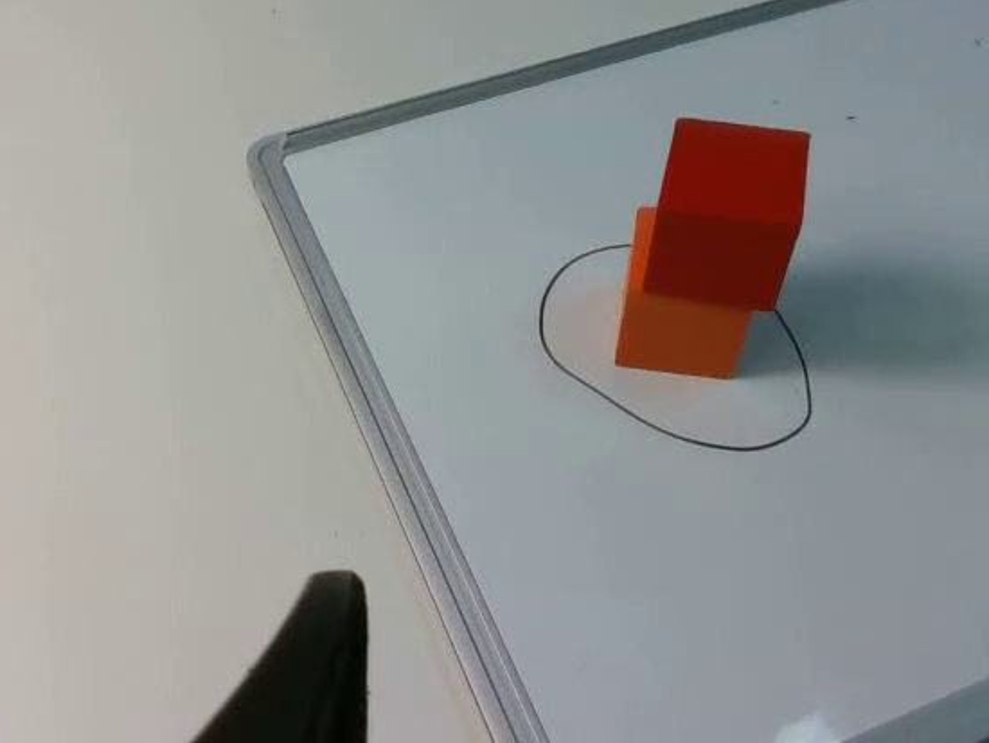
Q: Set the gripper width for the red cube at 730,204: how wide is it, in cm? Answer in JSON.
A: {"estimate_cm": 4.9}
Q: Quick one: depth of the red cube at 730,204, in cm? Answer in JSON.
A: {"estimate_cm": 39.7}
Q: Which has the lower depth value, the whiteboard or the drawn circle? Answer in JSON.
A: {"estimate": "whiteboard"}
